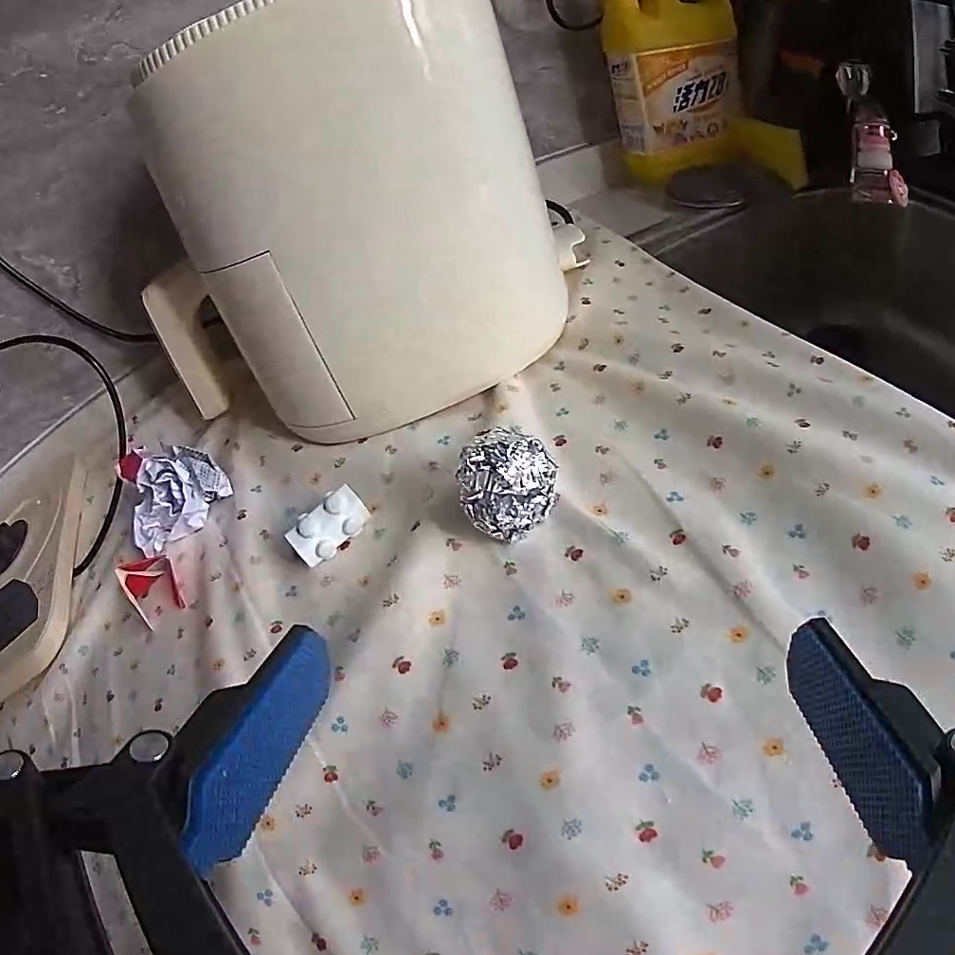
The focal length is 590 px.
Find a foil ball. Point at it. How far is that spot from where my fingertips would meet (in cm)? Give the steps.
Where the fingertips would meet: pixel (560, 619), depth ≈ 12.9 cm
Foil ball: pixel (510, 495), depth ≈ 24.8 cm
Ahead = object depth − fingertip depth = 24.8 − 12.9 = 11.9 cm
Right of the fingertips ≈ -2.1 cm
Down from the fingertips ≈ -2.1 cm
Straight-line distance = √(ahead² + right² + down²) = √(11.9² + (-2.1)² + (-2.1)²) = 12.3 cm
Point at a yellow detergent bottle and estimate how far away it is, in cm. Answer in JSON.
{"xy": [673, 64], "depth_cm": 43.8}
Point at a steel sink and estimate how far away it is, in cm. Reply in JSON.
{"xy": [915, 303], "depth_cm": 47.8}
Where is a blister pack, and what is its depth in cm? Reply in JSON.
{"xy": [330, 525], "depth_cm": 26.9}
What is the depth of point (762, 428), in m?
0.270
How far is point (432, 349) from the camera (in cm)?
30.6
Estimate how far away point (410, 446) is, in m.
0.324
